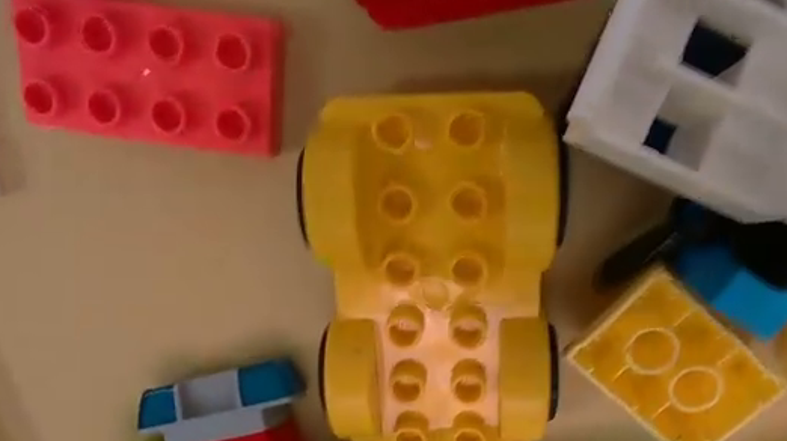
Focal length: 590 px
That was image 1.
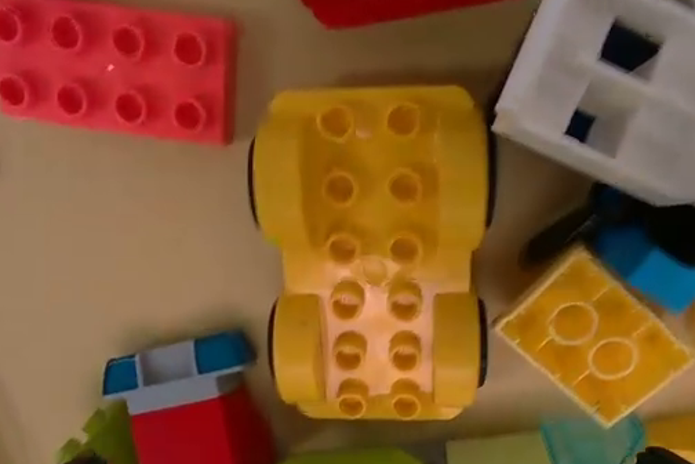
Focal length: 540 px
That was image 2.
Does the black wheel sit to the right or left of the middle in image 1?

right

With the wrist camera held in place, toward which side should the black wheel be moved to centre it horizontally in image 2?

left

